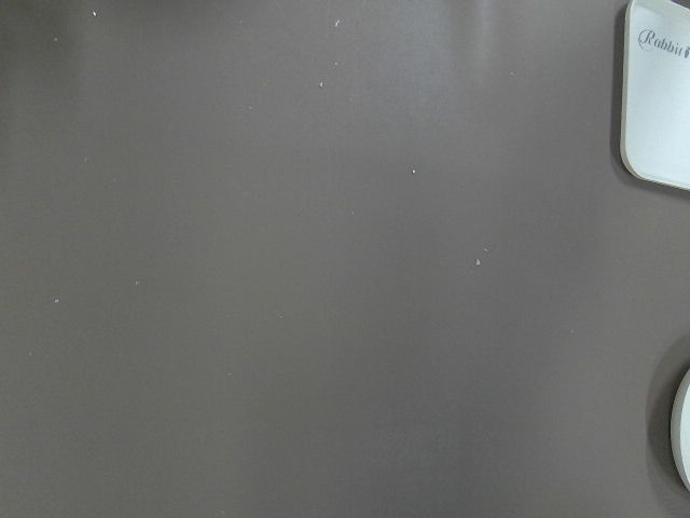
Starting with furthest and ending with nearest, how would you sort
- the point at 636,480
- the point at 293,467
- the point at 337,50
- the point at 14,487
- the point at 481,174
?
the point at 636,480 → the point at 481,174 → the point at 337,50 → the point at 293,467 → the point at 14,487

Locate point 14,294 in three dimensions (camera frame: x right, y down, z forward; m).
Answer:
(-0.230, 0.022, 0.348)

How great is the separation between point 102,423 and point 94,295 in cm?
9.4

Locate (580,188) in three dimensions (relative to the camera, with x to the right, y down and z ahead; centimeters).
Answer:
(25.3, -7.9, 53.9)

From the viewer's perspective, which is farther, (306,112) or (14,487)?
(306,112)

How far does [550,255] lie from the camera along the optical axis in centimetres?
52.0

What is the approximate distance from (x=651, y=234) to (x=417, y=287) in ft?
1.022

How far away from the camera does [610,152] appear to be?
1.826 feet

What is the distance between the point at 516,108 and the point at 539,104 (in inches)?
1.20

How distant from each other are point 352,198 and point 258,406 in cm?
19.3

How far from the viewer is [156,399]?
0.378 meters

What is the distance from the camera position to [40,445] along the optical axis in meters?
0.350

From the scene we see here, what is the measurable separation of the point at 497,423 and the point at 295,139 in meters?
0.328

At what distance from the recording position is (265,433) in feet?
1.331

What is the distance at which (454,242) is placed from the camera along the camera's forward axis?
0.478 metres

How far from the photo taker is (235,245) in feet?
1.326

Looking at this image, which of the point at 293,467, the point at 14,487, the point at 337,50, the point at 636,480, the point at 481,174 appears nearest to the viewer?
the point at 14,487

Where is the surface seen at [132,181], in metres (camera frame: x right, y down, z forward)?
(-0.161, -0.060, 0.379)

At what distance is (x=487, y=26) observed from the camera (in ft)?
1.652

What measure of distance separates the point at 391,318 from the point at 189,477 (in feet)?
0.685

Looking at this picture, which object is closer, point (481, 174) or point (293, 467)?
point (293, 467)

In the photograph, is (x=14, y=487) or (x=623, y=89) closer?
(x=14, y=487)

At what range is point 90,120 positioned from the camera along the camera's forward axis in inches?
14.57
